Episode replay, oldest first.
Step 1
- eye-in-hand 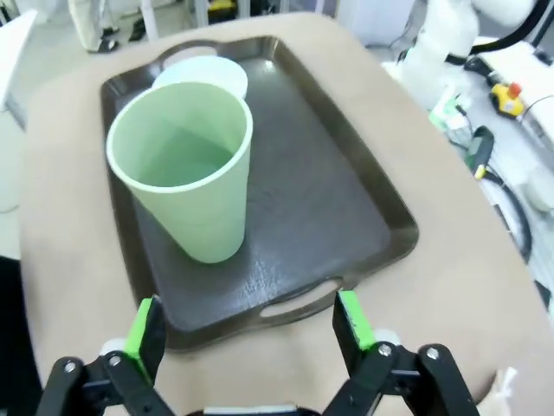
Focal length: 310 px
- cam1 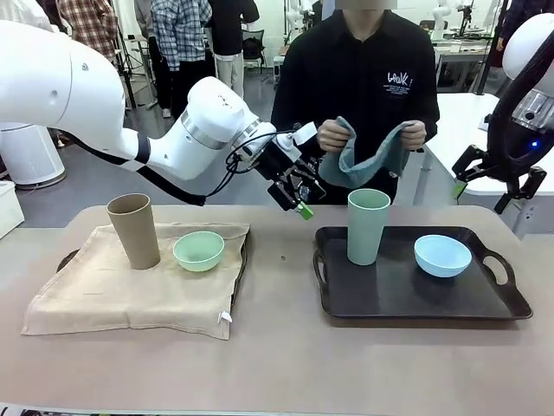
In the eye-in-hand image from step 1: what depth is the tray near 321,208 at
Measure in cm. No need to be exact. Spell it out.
Thirty-four centimetres
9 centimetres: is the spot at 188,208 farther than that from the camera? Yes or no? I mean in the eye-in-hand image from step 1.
Yes
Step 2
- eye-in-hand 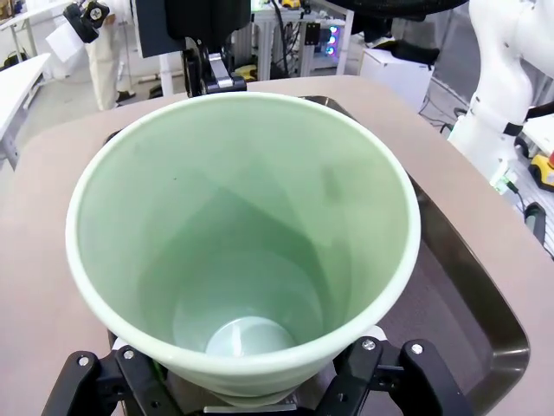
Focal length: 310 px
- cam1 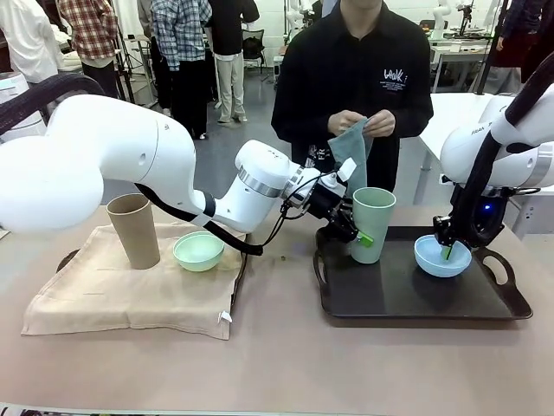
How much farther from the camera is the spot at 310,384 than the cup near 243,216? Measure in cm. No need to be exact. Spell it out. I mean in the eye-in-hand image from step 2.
Four centimetres
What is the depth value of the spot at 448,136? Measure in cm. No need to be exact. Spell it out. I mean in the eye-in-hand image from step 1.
Sixty centimetres
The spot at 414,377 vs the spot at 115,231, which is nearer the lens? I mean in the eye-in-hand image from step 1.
The spot at 414,377
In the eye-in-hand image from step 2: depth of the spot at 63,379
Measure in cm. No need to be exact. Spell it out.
Seven centimetres
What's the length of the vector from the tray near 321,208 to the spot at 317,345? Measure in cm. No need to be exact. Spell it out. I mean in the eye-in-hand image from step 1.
Fourteen centimetres
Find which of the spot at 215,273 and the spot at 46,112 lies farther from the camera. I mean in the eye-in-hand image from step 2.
The spot at 46,112
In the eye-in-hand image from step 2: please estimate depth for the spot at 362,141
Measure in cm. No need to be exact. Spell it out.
Ten centimetres
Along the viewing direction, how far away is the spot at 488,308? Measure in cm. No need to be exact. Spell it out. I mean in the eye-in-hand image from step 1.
Thirty centimetres
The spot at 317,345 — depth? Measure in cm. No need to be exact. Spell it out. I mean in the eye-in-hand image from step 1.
Twenty-eight centimetres
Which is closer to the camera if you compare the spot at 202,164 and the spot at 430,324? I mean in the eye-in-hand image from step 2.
The spot at 202,164
